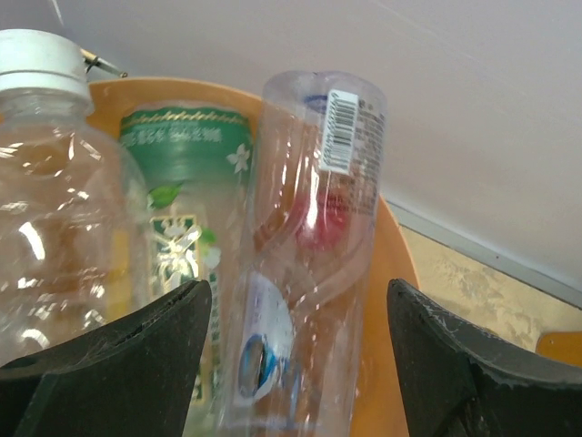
Considering only the image's vertical axis, the way the bottle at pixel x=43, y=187 lies from the bin at pixel x=120, y=95 is down.
From the camera's view, the hand is located, with respect to the bottle, on the right.
To bring the bin at pixel x=120, y=95 to the horizontal middle of the image, push it to the right.
